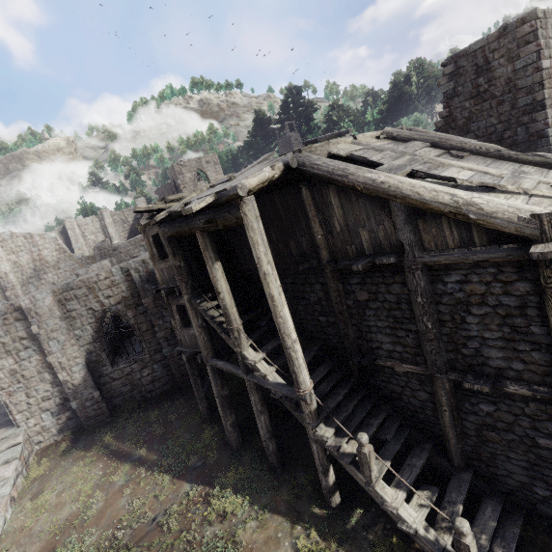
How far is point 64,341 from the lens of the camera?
14.9 metres

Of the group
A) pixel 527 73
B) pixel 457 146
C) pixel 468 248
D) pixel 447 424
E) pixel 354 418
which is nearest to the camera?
pixel 468 248

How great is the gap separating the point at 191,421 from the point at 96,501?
176 inches

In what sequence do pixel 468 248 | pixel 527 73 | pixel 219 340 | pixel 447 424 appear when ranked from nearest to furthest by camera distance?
pixel 468 248 → pixel 447 424 → pixel 219 340 → pixel 527 73

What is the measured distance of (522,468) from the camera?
725 centimetres

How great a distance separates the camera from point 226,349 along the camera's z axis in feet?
39.0

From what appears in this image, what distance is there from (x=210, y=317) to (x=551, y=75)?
61.1 feet

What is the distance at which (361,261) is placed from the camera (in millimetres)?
7657

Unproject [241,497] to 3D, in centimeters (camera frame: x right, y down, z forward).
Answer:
(-114, 720, 1031)

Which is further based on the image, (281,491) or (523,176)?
(281,491)

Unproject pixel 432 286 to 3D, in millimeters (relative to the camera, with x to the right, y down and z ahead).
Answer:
(3508, 211, 7081)

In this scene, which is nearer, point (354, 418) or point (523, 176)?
point (523, 176)

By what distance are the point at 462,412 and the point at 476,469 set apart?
1.69 metres

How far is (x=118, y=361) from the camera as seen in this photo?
16.5m

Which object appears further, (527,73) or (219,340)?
(527,73)

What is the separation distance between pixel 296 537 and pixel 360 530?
1.70 metres

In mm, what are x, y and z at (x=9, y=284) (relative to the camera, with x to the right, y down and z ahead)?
(-26758, 774, 30022)

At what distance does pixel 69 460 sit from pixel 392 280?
16.5m

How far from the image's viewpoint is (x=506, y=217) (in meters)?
5.59

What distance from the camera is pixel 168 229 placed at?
988 centimetres

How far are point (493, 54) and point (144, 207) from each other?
58.8 ft

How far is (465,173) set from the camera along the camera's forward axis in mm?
7671

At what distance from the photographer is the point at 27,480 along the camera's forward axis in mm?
13969
